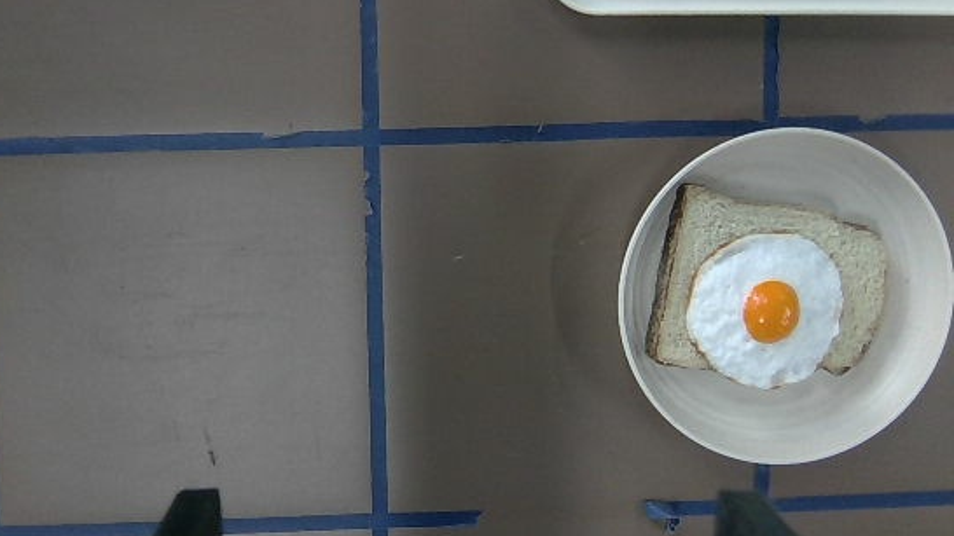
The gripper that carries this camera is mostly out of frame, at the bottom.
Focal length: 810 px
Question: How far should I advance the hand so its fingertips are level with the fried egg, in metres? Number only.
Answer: 0.306

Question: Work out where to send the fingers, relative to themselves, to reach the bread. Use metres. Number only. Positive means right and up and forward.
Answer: [0.163, 0.022, 0.315]

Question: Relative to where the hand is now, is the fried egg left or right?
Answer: right

